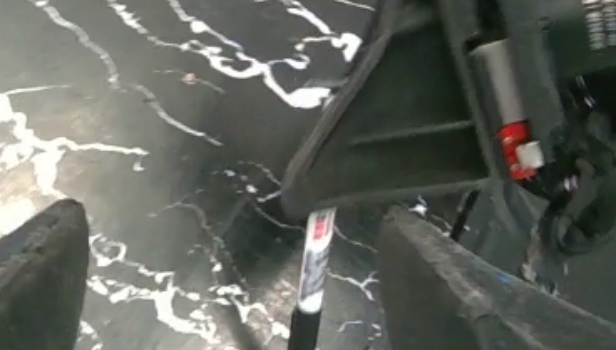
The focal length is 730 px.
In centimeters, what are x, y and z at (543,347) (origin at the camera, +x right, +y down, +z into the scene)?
(2.5, 1.8, 8.0)

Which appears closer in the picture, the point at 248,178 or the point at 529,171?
the point at 529,171

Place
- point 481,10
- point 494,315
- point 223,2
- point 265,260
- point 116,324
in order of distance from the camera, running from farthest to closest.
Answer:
point 223,2
point 265,260
point 116,324
point 481,10
point 494,315

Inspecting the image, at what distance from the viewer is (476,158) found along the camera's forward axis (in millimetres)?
257

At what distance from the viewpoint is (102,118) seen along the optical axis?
346mm

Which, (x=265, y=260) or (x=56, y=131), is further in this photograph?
(x=265, y=260)

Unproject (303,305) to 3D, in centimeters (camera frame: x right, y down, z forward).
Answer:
(-0.2, 5.3, 29.9)

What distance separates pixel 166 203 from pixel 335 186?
10.7cm

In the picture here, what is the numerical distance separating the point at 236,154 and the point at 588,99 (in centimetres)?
23.1

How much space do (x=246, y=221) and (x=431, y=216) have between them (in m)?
0.105

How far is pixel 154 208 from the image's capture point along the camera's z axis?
13.51 inches

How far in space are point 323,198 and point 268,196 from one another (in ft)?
0.316

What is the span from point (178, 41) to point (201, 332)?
150 millimetres

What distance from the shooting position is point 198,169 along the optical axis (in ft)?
1.174

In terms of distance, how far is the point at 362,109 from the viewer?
259 mm

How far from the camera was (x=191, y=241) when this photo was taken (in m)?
0.345

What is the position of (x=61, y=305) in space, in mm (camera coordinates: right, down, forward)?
(-44, 23, 126)

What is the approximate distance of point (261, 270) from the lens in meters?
0.355

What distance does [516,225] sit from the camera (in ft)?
1.400

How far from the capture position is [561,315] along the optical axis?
0.093 meters

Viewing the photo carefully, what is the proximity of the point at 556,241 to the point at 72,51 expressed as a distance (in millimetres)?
289

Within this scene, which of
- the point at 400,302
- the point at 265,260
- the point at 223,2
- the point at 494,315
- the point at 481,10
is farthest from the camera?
the point at 223,2
